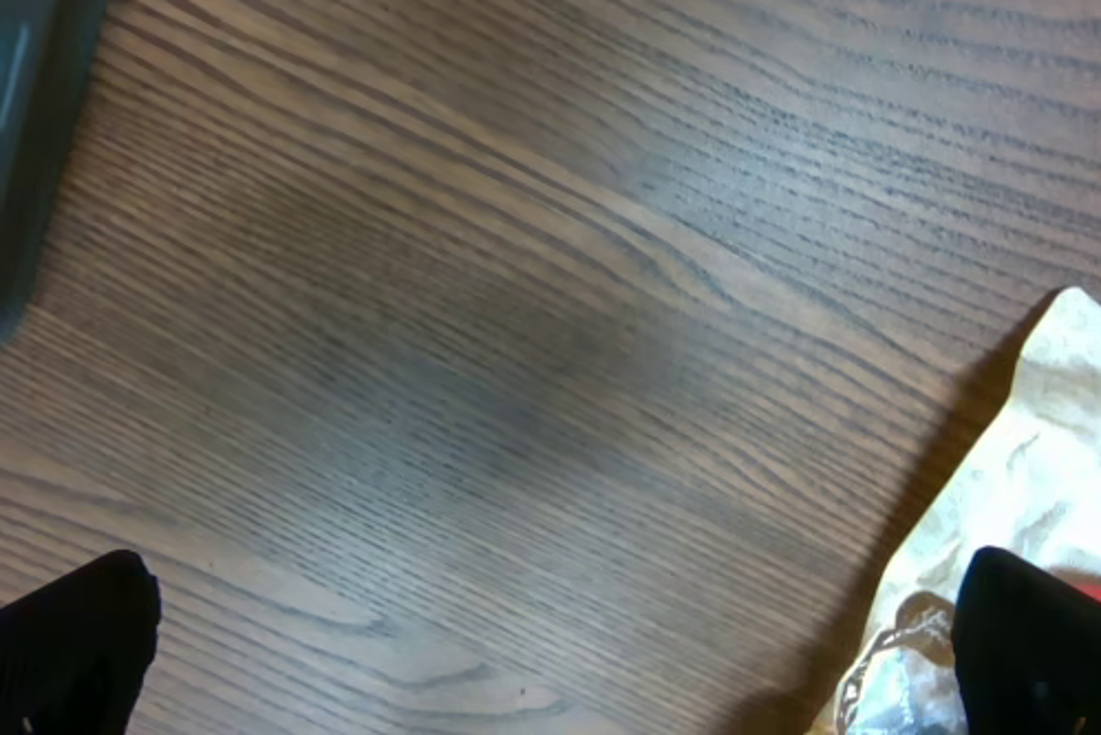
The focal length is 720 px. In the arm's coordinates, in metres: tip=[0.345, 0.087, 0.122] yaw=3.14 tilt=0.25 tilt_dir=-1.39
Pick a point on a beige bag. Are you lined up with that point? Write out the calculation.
Beige bag: at (1091, 484)
Spot straight below the gripper: (550, 365)
Gap right in the image ≈ 0.146 m
Gap up in the image ≈ -0.024 m
Image right, in the arm's axes = (cos(yaw), sin(yaw)) = (cos(3.14), sin(3.14)) = (-1.000, 0.002)
Image up, in the arm's axes = (-sin(yaw), cos(yaw)) = (-0.002, -1.000)
Move = gap right × image right + gap up × image up = 0.146 × (-1.000, 0.002) + (-0.024) × (-0.002, -1.000) = (-0.146, 0.024) m
New position = tip + move = (0.345, 0.087) + (-0.146, 0.024) = (0.199, 0.111) m
Length of the move = √((-0.146)² + 0.024²) = 0.148 m
Lined up (within 0.02 m)? 0.148 ≥ 0.02, so no
